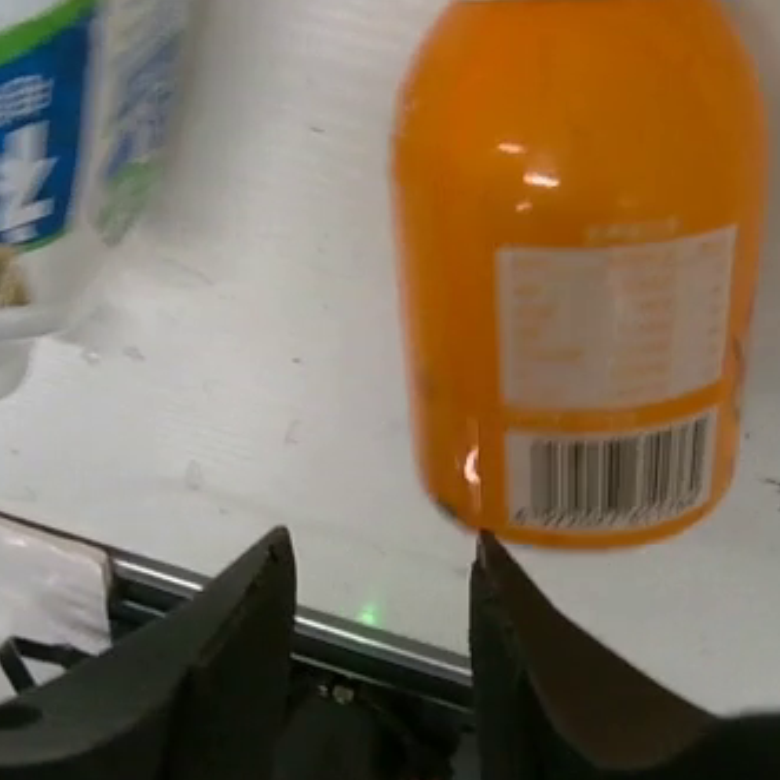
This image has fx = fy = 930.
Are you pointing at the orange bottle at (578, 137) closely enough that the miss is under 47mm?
no

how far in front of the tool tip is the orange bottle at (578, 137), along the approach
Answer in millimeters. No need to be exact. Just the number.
37

